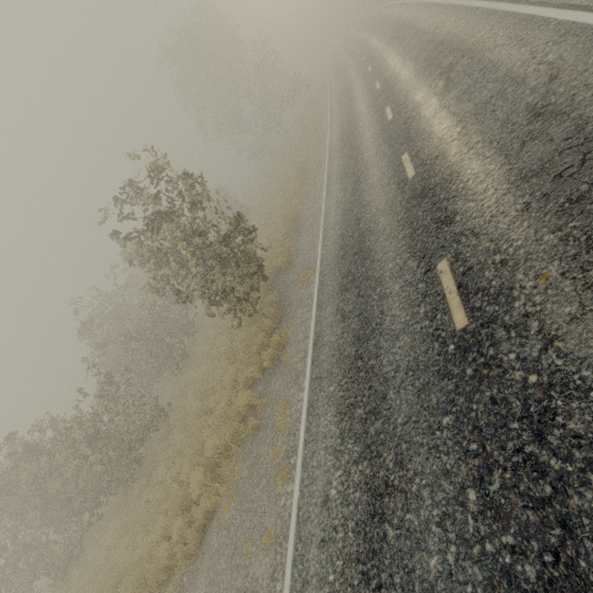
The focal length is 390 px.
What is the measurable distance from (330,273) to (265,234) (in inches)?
469

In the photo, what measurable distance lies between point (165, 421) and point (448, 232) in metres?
15.2

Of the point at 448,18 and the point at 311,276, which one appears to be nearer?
the point at 311,276

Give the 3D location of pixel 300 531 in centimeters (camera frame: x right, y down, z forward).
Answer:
(6, 345, 557)

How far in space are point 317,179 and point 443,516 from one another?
17.0 meters

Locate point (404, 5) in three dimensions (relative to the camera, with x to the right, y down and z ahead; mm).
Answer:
(6278, -16922, 23625)

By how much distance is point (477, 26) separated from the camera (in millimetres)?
10872

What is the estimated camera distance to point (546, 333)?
3.92 m

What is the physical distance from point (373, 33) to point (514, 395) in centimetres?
3081

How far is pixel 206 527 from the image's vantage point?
9.04m

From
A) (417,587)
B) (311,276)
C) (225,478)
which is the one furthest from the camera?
(311,276)

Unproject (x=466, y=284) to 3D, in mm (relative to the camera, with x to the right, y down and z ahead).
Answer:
(2302, -145, 5315)

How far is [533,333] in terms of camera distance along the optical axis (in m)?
4.03

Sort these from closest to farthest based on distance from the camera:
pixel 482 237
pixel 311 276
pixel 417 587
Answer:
1. pixel 417 587
2. pixel 482 237
3. pixel 311 276

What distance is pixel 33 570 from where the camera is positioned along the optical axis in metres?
16.8

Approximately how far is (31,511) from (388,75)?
80.5 feet

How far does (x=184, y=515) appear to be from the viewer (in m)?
10.1

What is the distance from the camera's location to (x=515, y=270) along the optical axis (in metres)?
4.73

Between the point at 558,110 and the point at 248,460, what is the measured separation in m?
8.62

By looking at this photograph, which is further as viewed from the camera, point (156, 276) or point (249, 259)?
point (249, 259)

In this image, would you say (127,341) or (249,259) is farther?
(127,341)

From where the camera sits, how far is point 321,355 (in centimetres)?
806

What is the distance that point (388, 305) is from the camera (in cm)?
674
